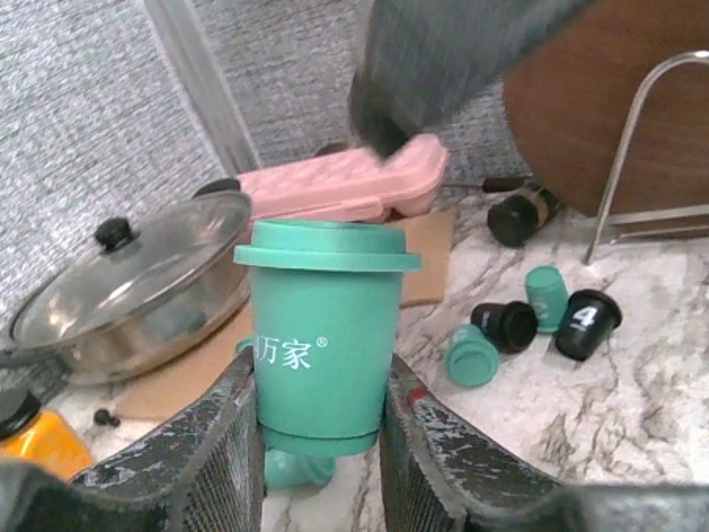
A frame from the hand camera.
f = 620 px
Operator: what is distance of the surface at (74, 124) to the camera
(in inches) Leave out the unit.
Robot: 27.9
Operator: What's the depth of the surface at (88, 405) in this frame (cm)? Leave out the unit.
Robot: 56.6
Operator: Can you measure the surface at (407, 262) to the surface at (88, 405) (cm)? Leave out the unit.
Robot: 54.0
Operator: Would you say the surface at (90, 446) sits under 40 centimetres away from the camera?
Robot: No.
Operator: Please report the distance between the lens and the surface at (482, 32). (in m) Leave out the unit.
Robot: 0.078
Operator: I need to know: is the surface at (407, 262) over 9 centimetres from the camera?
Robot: Yes.
